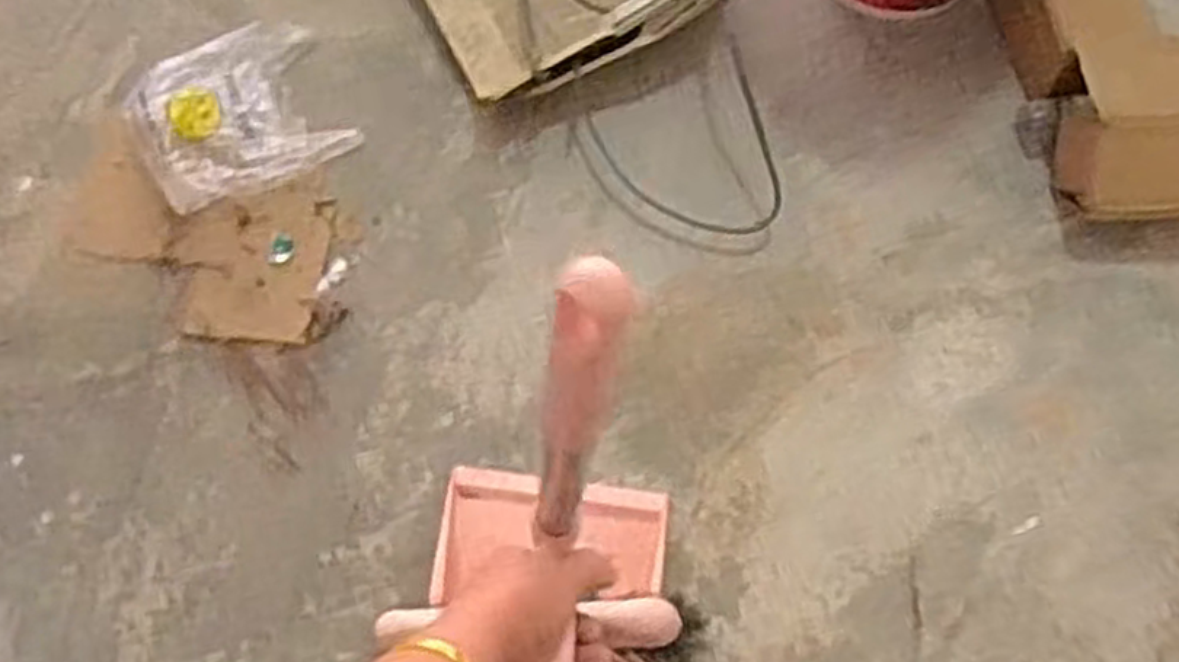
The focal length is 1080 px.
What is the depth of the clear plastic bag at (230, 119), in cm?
141.9
